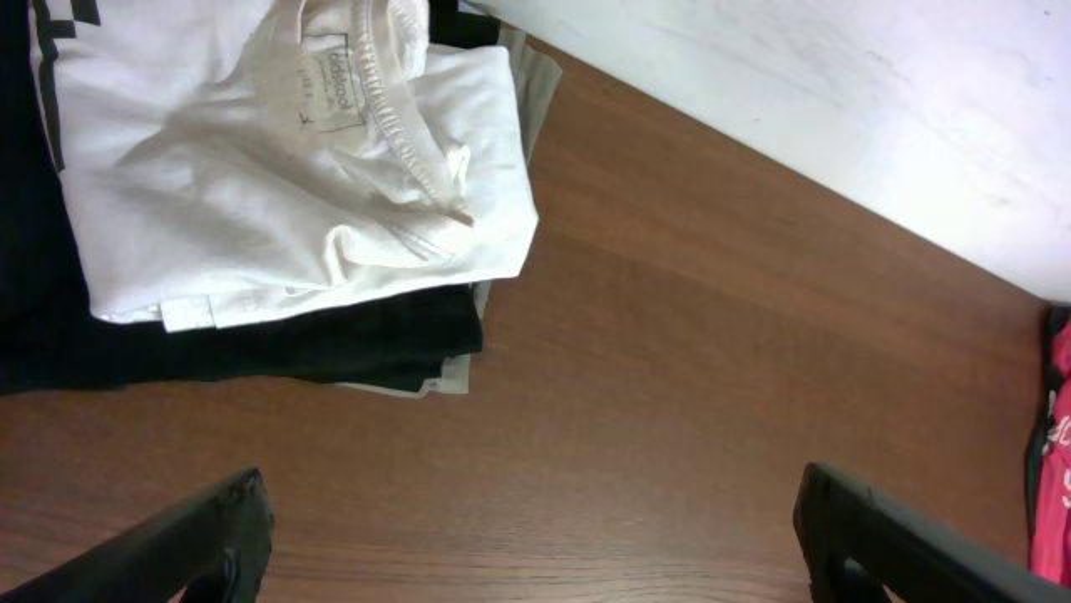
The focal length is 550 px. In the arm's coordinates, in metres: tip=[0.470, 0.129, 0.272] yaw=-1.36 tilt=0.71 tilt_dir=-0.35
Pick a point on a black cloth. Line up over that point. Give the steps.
Black cloth: at (380, 342)
Spot straight below the gripper: (352, 405)
Error right in the image ≈ 0.008 m
Error up in the image ≈ 0.038 m
Image right, in the arm's axes = (cos(yaw), sin(yaw)) = (cos(-1.36), sin(-1.36)) = (0.209, -0.978)
Image up, in the arm's axes = (-sin(yaw), cos(yaw)) = (0.978, 0.209)
Move = error right × image right + error up × image up = 0.008 × (0.209, -0.978) + 0.038 × (0.978, 0.209) = (0.039, 0.000) m
Goal = tip + move = (0.470, 0.129) + (0.039, 0.000) = (0.509, 0.129) m
Distance to move = √(0.039² + 0.000²) = 0.039 m
Lined up before the move (within 0.02 m)? 0.039 ≥ 0.02, so no
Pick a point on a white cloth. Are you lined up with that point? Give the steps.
White cloth: at (295, 176)
Spot straight below the gripper: (352, 405)
Error right in the image ≈ -0.042 m
Error up in the image ≈ 0.112 m
Image right, in the arm's axes = (cos(yaw), sin(yaw)) = (cos(-1.36), sin(-1.36)) = (0.209, -0.978)
Image up, in the arm's axes = (-sin(yaw), cos(yaw)) = (0.978, 0.209)
Move = error right × image right + error up × image up = -0.042 × (0.209, -0.978) + 0.112 × (0.978, 0.209) = (0.101, 0.064) m
Goal = tip + move = (0.470, 0.129) + (0.101, 0.064) = (0.571, 0.193) m
Distance to move = √(0.101² + 0.064²) = 0.120 m
Lined up (within 0.02 m)? 0.120 ≥ 0.02, so no
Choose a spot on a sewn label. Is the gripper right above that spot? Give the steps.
Sewn label: at (332, 114)
Spot straight below the gripper: (352, 405)
Error right in the image ≈ -0.028 m
Error up in the image ≈ 0.145 m
Image right, in the arm's axes = (cos(yaw), sin(yaw)) = (cos(-1.36), sin(-1.36)) = (0.209, -0.978)
Image up, in the arm's axes = (-sin(yaw), cos(yaw)) = (0.978, 0.209)
Move = error right × image right + error up × image up = -0.028 × (0.209, -0.978) + 0.145 × (0.978, 0.209) = (0.136, 0.058) m
Goal = tip + move = (0.470, 0.129) + (0.136, 0.058) = (0.606, 0.187) m
Distance to move = √(0.136² + 0.058²) = 0.148 m
Lined up (within 0.02 m)? 0.148 ≥ 0.02, so no
